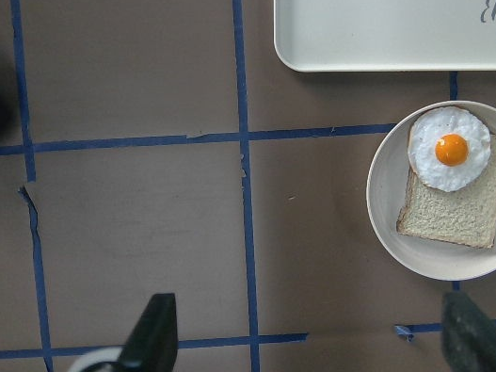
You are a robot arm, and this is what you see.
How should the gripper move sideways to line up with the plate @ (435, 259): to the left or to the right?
right

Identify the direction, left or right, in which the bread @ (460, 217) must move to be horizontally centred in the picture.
left

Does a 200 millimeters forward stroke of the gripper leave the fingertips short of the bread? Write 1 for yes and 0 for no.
1

